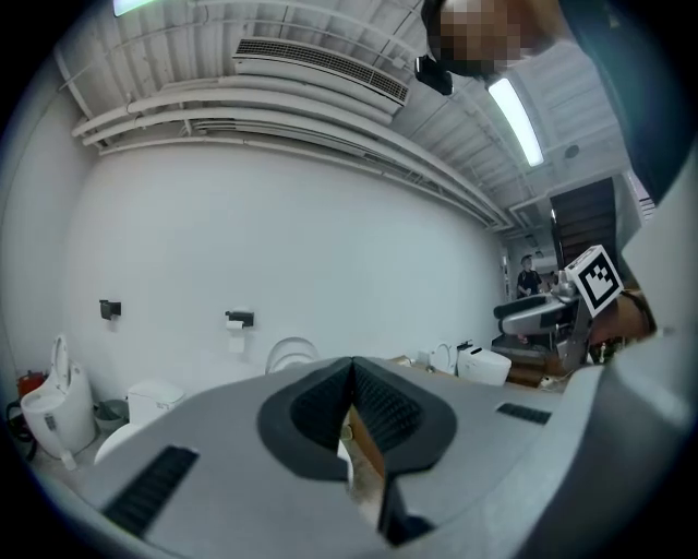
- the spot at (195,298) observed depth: 85.6 cm.
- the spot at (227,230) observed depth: 98.7 cm.
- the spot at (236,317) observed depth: 90.0 cm.
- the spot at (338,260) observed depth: 129.0 cm.
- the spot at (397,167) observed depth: 157.3 cm.
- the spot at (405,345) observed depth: 143.3 cm.
